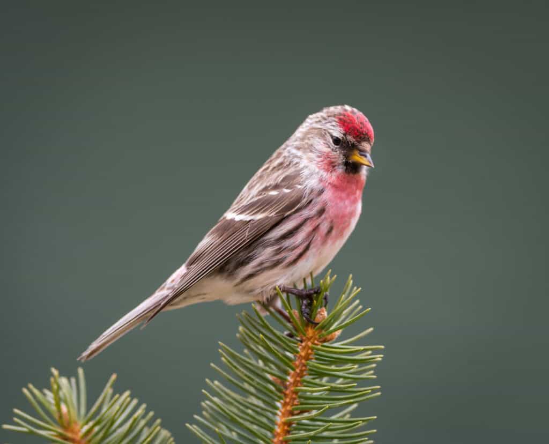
The bird is how far from the camera (m)?
Answer: 0.330 m
what is distance of point (252,229) to the camera
Use m.
Answer: 0.332 m
Distance of point (261,183) from the lens (m)?
Answer: 0.349 m
Quick one: depth of point (252,271) (m)?
Answer: 0.324 m
What depth does the camera see point (283,194) at (m)?
Answer: 0.333 m
Estimate how far point (261,183) lies from the bird seen at (273,223) in the physical scene. Use m.
Answer: 0.025 m
I need the actual distance from point (283,194) to point (252,271), not the on-screen one. Use m.
Answer: 0.032 m
